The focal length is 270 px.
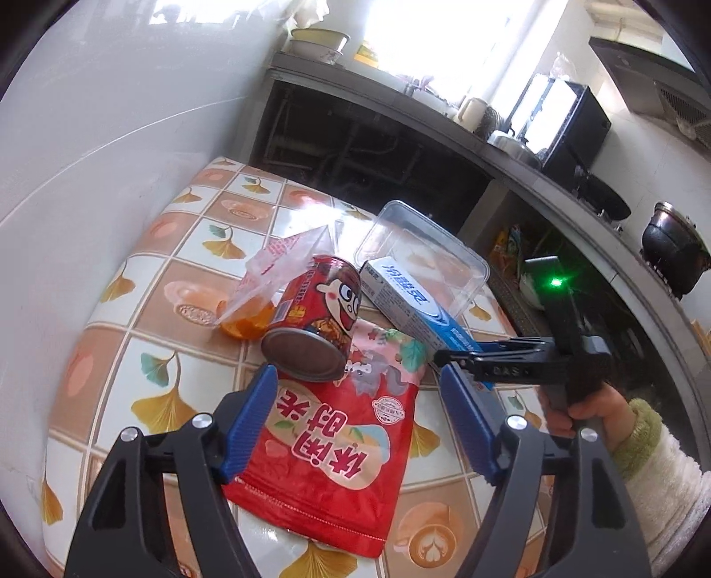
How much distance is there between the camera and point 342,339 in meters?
0.186

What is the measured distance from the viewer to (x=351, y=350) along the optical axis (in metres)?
0.243

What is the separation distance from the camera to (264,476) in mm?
139

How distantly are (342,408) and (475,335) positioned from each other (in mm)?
252

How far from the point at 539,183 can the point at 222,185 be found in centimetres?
92.3

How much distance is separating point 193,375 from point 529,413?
1.267 feet

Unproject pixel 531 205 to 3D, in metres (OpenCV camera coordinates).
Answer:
(0.626, -0.335, 0.786)

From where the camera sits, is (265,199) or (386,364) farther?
(265,199)

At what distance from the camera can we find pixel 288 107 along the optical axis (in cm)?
110.9

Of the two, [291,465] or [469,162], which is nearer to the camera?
[291,465]

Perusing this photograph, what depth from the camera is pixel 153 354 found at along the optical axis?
160mm

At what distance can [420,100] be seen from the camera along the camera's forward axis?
3.881 feet

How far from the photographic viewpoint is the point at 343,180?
4.424 feet

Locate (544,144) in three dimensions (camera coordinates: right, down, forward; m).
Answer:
(1.201, -0.983, 1.221)

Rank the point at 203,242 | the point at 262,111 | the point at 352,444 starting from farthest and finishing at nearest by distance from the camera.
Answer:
1. the point at 262,111
2. the point at 203,242
3. the point at 352,444

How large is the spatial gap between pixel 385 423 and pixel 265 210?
13.36 inches

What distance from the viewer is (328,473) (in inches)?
6.34

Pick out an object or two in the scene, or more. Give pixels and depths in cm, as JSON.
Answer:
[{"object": "red pouch", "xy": [329, 453], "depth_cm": 17.4}]
